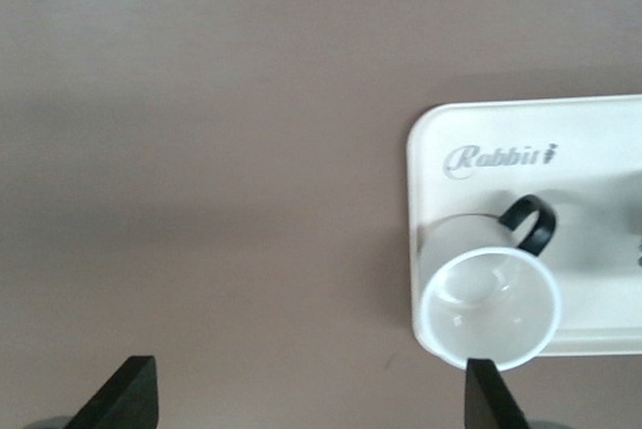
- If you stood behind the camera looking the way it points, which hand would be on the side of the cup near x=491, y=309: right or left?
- Right
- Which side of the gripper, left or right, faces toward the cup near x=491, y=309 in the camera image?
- Right
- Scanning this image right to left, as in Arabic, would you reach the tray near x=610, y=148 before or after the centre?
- Before
